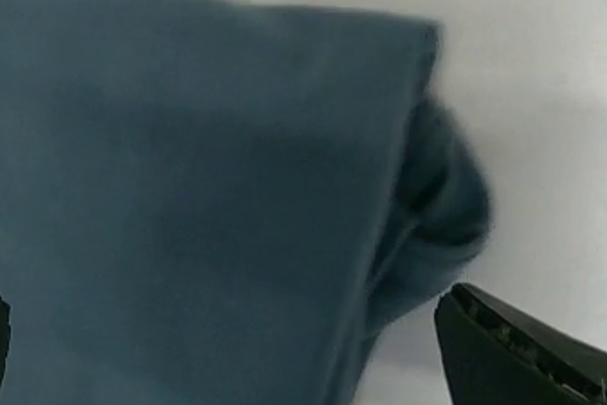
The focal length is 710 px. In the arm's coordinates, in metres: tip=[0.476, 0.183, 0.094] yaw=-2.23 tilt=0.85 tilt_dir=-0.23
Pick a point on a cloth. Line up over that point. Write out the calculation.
Cloth: at (204, 189)
Spot straight below the gripper: (327, 246)
Error right in the image ~ -0.040 m
Error up in the image ~ 0.016 m
Image right, in the arm's axes = (cos(yaw), sin(yaw)) = (cos(-2.23), sin(-2.23)) = (-0.612, -0.790)
Image up, in the arm's axes = (-sin(yaw), cos(yaw)) = (0.790, -0.612)
Move = error right * image right + error up * image up = -0.040 * (-0.612, -0.790) + 0.016 * (0.790, -0.612) = (0.037, 0.022) m
Target = tip + move = (0.476, 0.183) + (0.037, 0.022) = (0.513, 0.205) m
Length of the move = sqrt(0.037**2 + 0.022**2) = 0.043 m
Lined up already (within 0.02 m)? 0.043 >= 0.02, so no
